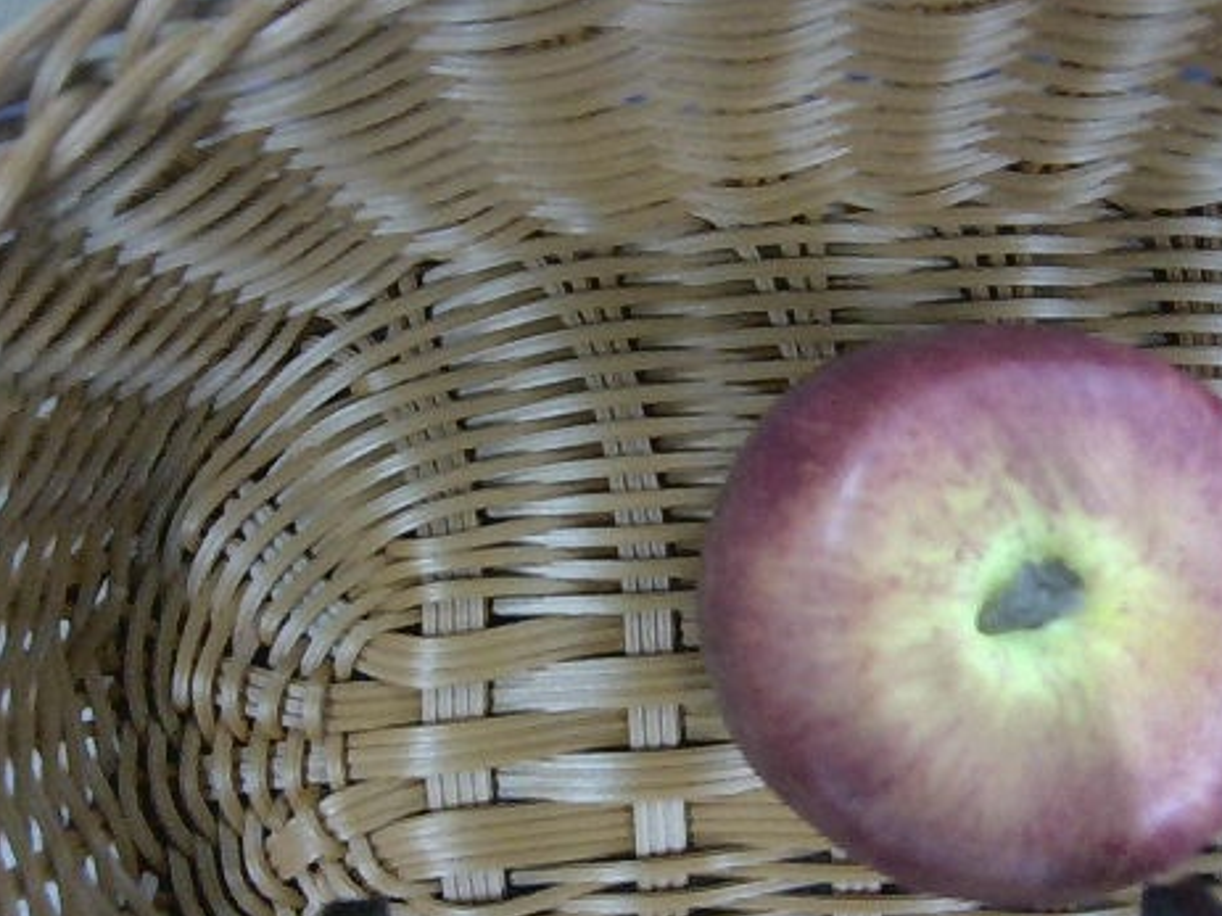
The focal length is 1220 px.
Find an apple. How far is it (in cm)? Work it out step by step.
Location: (1012, 584)
Edge pixels: (941, 892), (1070, 331)
Span in pixels = sqrt((1070 - 941)**2 + (892 - 331)**2) = 576 px
Physical span ~ 6.8 cm
Distance from the camera = focal length * physical span / span in pixels = 1220 * 6.8 / 576 = 14.4 cm
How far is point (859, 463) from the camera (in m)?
0.14
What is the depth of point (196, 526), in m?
0.20
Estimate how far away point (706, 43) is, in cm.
16.0
